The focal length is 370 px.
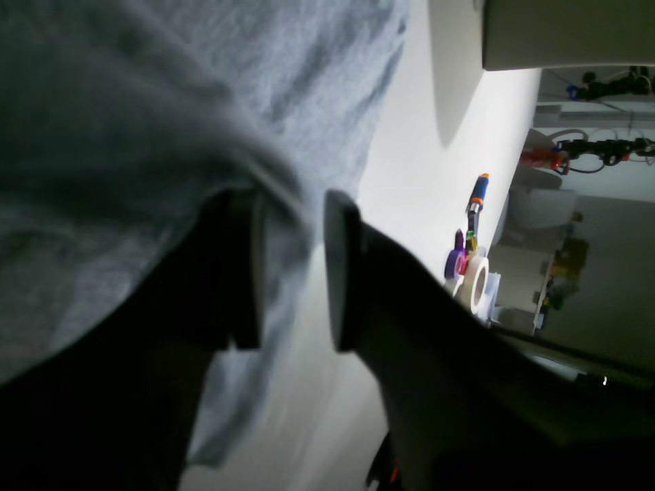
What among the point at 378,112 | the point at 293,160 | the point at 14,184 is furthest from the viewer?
the point at 378,112

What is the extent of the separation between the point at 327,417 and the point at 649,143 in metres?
1.384

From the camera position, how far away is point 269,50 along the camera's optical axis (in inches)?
7.11

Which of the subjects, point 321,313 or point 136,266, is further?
point 321,313

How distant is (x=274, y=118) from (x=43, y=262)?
12.5 cm

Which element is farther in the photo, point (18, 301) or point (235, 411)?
point (235, 411)

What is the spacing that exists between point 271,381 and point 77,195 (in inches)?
7.84

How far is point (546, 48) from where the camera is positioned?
0.477 metres

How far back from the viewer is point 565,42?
0.462 meters

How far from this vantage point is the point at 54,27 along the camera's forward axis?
104 mm

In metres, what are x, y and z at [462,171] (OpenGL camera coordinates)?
(0.210, 0.117, -0.614)

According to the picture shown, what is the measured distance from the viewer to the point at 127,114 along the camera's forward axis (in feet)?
0.382

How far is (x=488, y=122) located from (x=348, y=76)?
0.519 meters

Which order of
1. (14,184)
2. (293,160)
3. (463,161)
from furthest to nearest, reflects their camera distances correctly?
(463,161), (293,160), (14,184)

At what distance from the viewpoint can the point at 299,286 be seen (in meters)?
0.266

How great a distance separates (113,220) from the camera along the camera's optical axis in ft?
0.402

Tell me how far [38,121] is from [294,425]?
291 mm

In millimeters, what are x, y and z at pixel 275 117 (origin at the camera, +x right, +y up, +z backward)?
(-28, 67, -194)

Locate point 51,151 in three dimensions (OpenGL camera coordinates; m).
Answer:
(-0.081, 0.027, -0.102)

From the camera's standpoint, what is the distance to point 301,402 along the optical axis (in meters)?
0.321

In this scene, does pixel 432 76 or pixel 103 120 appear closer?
pixel 103 120

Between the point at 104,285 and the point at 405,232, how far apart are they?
1.222ft

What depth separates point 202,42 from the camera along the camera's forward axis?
0.145 metres
